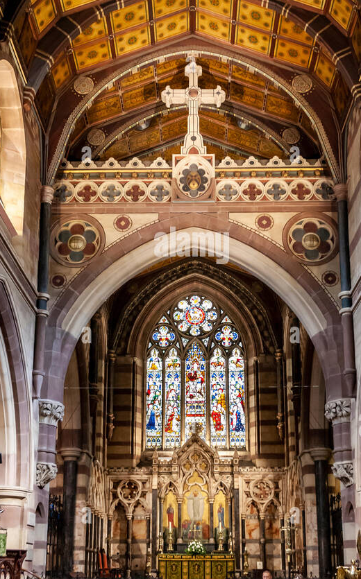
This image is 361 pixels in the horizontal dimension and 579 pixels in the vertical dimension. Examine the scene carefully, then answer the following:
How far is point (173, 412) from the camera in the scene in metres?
29.9

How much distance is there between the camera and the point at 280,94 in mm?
20456

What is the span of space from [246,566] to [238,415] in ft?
16.8

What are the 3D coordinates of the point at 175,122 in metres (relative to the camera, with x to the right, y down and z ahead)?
(-0.12, -4.53, 23.07)

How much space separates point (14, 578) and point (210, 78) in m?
12.9

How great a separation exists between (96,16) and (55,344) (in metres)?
6.94

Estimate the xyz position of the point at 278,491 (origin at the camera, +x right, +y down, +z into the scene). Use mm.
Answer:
(3199, 6645, 28068)

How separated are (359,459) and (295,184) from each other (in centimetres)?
622

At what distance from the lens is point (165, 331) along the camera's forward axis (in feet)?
101

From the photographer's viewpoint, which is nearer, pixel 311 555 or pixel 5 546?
pixel 5 546

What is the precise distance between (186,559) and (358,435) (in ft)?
33.8

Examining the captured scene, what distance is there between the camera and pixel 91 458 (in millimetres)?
25670

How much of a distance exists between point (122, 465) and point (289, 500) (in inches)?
227

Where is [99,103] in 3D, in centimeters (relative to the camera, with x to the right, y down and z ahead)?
(-198, -456, 2092)

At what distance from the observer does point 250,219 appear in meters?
18.9

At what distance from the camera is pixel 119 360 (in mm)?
29707

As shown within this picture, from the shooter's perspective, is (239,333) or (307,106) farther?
(239,333)

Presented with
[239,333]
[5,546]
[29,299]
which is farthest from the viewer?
[239,333]

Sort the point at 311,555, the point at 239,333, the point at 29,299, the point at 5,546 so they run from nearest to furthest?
1. the point at 5,546
2. the point at 29,299
3. the point at 311,555
4. the point at 239,333

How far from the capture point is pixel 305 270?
18.5 meters

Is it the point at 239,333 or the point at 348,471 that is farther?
the point at 239,333

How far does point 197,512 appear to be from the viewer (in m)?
27.8

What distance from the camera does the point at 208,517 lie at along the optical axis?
27702 millimetres
